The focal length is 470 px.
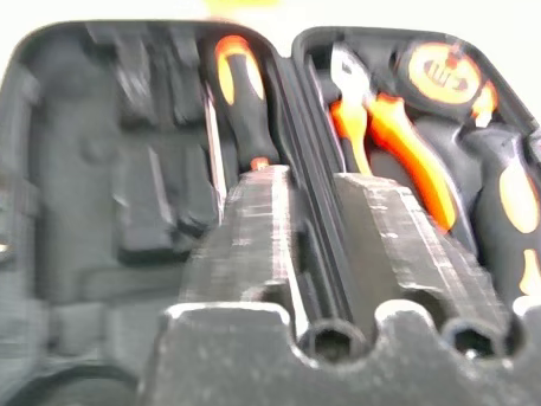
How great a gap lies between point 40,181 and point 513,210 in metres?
0.214

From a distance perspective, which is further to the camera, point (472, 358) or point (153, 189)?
point (153, 189)

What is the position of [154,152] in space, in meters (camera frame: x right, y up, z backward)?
(-0.052, 0.023, -0.210)

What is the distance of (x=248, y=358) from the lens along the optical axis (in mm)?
52

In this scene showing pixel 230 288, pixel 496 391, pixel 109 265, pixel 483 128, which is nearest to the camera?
pixel 496 391

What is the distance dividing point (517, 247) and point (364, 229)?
0.159 metres

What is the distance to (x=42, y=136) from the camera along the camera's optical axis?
214mm

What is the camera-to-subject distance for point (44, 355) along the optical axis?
0.161m

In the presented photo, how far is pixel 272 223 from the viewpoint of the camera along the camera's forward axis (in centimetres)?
7.8

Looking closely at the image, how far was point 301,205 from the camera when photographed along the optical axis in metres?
0.199

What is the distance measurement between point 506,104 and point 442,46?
2.18 inches

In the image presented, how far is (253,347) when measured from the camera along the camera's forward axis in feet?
0.174

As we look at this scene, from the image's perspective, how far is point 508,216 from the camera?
21.6 centimetres

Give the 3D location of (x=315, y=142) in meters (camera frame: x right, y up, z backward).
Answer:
(0.021, 0.028, -0.216)

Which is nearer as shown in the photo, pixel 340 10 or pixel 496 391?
pixel 496 391

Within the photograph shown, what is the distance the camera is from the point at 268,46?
0.252 metres

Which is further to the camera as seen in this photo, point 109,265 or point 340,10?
point 340,10

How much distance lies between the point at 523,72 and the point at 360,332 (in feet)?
1.049

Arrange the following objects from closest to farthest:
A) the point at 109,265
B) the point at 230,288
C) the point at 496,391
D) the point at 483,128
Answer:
1. the point at 496,391
2. the point at 230,288
3. the point at 109,265
4. the point at 483,128

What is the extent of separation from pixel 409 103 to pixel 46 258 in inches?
7.67

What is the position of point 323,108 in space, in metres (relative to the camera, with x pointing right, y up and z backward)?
(0.027, 0.048, -0.232)

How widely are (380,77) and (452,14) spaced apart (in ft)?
0.487

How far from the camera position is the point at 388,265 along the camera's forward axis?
71 millimetres
